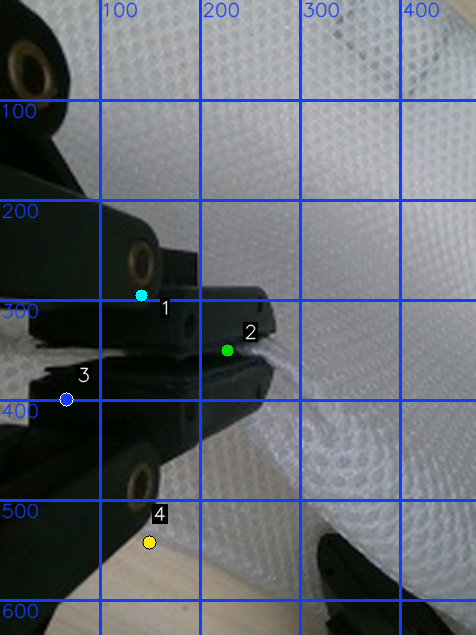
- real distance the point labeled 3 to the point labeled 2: 30 mm
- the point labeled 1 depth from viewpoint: 74 mm
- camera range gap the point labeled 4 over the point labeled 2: 66 mm
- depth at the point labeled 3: 81 mm
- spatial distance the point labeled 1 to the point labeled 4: 115 mm
